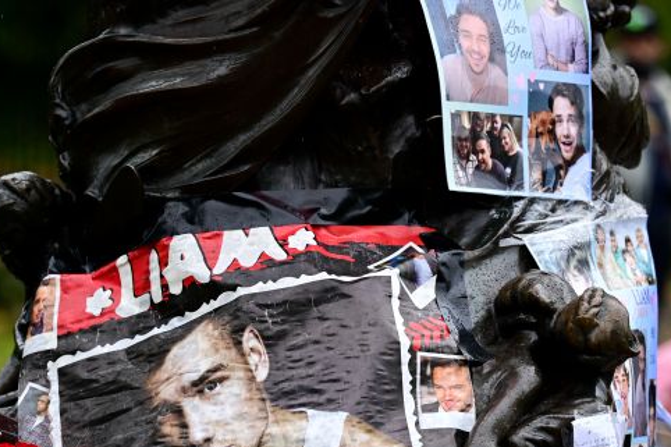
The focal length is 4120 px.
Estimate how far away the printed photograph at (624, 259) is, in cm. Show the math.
Opposite edges: (625, 219), (625, 288)
Real size ≈ 15.2 cm
Size in the image = 288 − 219 = 69 px
Depth = focal length × real size ÷ size in the image = 4120 × 15.2 ÷ 69 = 907.6 cm
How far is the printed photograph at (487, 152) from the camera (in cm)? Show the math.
Opposite edges: (490, 112), (490, 193)
Real size ≈ 16.5 cm
Size in the image = 193 − 112 = 81 px
Depth = focal length × real size ÷ size in the image = 4120 × 16.5 ÷ 81 = 839.3 cm
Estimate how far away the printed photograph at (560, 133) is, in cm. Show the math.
Opposite edges: (560, 82), (560, 197)
Real size ≈ 24.3 cm
Size in the image = 197 − 82 = 115 px
Depth = focal length × real size ÷ size in the image = 4120 × 24.3 ÷ 115 = 870.6 cm
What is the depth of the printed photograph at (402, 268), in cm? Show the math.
Opposite edges: (385, 256), (435, 298)
Real size ≈ 13.1 cm
Size in the image = √((435 − 385)² + (298 − 256)²) = 65 px
Depth = focal length × real size ÷ size in the image = 4120 × 13.1 ÷ 65 = 830.3 cm
